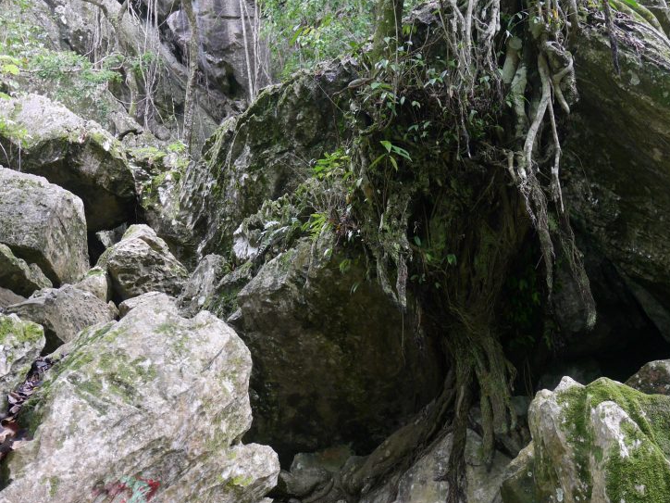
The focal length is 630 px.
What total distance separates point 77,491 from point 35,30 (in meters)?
14.9

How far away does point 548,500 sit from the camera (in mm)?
3234

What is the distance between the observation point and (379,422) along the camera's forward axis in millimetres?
5654

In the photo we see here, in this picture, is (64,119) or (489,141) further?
(64,119)

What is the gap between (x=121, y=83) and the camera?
17410mm

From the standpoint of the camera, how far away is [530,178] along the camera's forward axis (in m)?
4.20

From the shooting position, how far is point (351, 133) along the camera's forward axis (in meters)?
6.60

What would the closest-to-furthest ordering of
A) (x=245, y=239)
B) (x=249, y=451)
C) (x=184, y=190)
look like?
(x=249, y=451) < (x=245, y=239) < (x=184, y=190)

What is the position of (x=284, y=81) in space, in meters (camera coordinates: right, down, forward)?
(-0.58, -1.98, 7.45)

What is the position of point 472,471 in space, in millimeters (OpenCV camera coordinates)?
(1030, 1649, 4685)

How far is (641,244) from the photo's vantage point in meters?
5.03

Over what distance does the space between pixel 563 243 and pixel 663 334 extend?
152 centimetres

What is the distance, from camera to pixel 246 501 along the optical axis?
4008 millimetres

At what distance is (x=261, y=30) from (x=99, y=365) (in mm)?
10403

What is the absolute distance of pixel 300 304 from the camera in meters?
5.21

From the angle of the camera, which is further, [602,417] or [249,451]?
[249,451]

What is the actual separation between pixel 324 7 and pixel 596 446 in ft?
27.2

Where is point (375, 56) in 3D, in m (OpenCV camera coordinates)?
(0.31, -1.50, 4.83)

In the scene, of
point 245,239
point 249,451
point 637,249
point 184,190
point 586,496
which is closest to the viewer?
point 586,496

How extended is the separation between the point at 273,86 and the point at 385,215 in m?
3.67

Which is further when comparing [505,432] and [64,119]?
[64,119]

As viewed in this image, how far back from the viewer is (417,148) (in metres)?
4.56

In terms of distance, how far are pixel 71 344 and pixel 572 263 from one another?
3447mm
